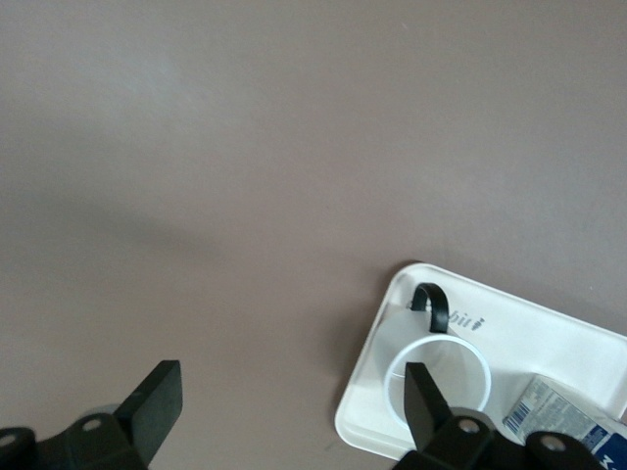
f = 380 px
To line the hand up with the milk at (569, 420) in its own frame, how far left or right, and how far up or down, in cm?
It's 24.9 cm to the right and 12.6 cm down in the gripper's frame.
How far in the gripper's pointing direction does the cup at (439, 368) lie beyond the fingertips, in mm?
232 mm along the approach axis.
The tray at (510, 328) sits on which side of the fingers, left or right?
Right, that's it.
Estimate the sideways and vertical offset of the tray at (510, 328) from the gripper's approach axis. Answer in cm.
To center the tray at (510, 328) on the tool axis, the gripper moves 22.2 cm to the right and 5.7 cm down.
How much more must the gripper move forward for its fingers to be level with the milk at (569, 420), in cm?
It's 18.1 cm.
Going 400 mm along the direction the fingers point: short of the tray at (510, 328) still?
No
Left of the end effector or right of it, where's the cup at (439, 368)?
Confirmed: right.
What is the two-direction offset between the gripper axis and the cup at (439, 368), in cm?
The alignment correction needed for the cup at (439, 368) in the gripper's own frame is 14.1 cm to the right and 9.7 cm down.
